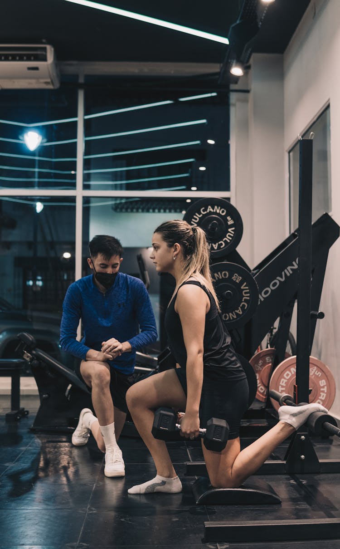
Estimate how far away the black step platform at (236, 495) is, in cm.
229.7
